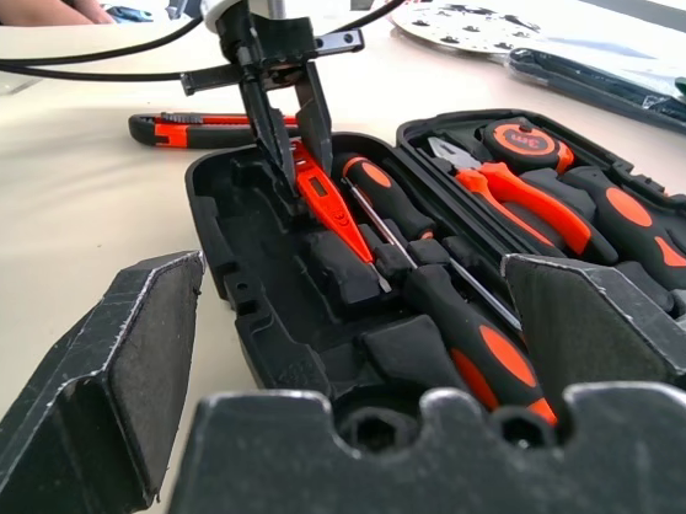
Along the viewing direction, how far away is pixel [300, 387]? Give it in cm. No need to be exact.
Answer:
19 centimeters
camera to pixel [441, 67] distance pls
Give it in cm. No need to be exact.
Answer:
55 centimeters
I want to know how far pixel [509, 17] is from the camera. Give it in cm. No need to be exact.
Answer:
70 centimeters
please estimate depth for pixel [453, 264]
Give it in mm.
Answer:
257 millimeters
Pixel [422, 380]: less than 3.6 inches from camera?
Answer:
no
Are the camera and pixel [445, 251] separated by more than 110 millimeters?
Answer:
yes
